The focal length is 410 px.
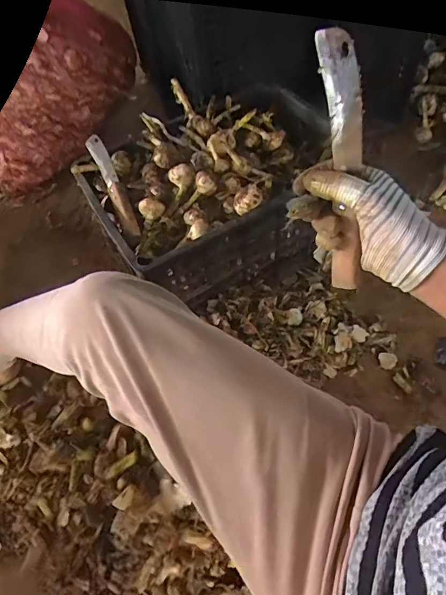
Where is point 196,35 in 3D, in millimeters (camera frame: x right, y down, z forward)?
(-50, -498, 782)

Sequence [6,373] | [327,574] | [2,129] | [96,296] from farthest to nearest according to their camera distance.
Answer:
[2,129]
[6,373]
[96,296]
[327,574]

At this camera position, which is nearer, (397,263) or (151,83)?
(397,263)

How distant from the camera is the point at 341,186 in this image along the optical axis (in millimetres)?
349

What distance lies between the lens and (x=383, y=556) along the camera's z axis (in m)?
0.28

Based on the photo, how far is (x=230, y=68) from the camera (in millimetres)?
845

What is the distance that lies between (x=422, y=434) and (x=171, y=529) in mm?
356

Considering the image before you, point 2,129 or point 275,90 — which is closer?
point 275,90

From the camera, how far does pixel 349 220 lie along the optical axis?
37.9cm

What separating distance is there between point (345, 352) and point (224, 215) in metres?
0.33

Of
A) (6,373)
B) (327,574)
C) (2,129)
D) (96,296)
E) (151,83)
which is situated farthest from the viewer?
(151,83)

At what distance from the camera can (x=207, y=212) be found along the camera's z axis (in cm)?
69.1

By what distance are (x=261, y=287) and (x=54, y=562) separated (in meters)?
0.55

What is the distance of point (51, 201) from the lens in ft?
3.40

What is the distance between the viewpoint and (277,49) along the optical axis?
67.5 centimetres

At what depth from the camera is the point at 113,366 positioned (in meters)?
0.41

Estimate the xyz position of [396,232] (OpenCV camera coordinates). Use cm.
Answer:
(14.5, -5.5, 34.5)

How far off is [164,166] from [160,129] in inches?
4.01

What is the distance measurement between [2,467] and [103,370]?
0.38 m

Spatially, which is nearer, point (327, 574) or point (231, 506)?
point (327, 574)

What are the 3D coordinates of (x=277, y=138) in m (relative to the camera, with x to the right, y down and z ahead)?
(0.098, -0.283, 0.731)

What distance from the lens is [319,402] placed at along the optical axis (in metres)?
0.42

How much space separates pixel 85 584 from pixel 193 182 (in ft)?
2.04
